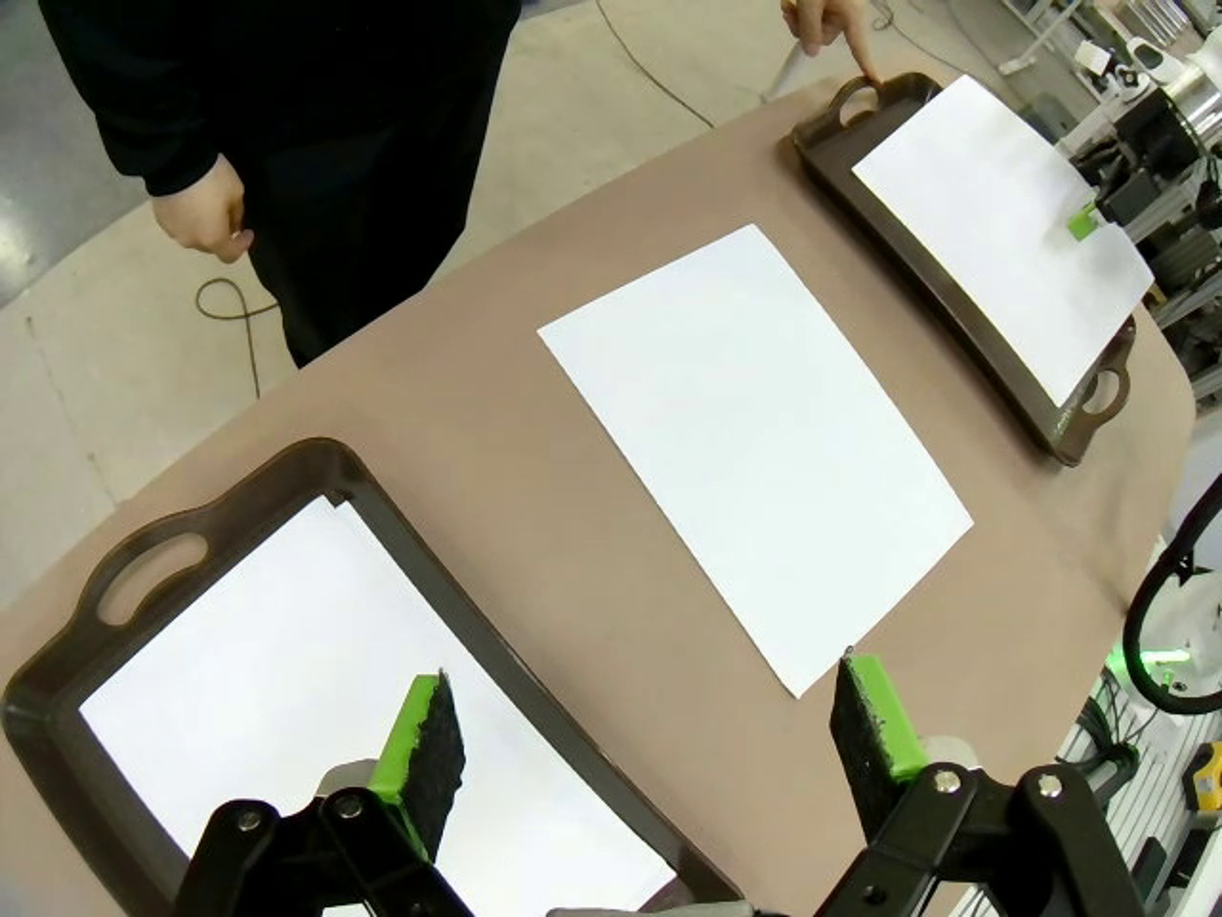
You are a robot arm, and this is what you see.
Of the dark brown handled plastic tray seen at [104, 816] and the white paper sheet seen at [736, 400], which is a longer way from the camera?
the white paper sheet
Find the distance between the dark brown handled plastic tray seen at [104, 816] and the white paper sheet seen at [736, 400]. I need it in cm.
~49.3 centimeters
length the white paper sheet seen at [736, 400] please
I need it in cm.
~29.2 centimeters
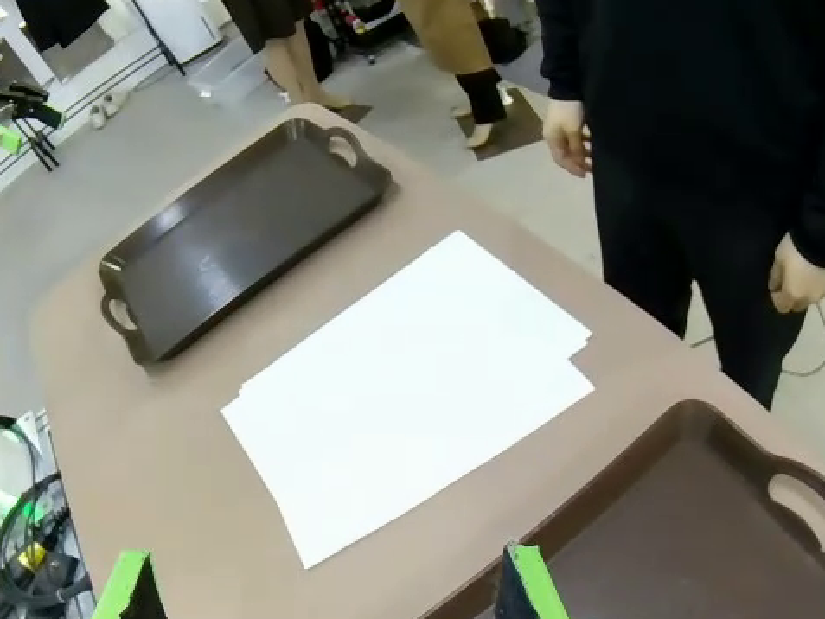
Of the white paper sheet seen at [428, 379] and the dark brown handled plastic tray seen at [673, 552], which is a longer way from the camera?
the white paper sheet
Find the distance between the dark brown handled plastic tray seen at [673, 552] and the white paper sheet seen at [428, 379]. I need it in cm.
~27.6 centimeters
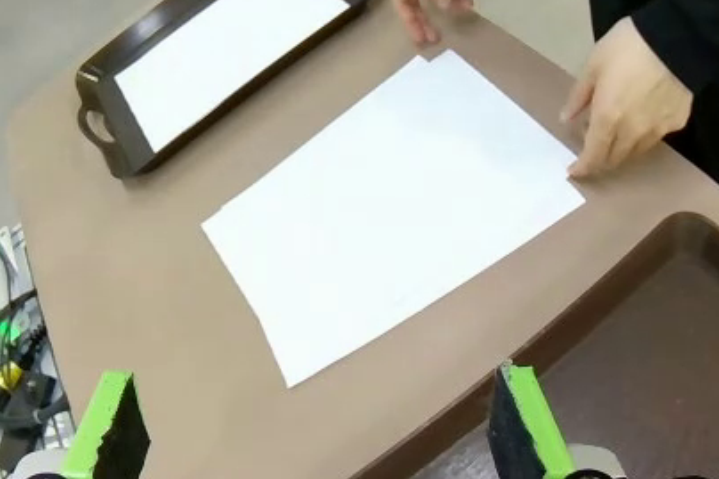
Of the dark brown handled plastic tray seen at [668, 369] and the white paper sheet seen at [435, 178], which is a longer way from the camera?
the white paper sheet
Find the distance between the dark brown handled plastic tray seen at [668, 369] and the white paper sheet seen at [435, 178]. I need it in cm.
~27.1 centimeters
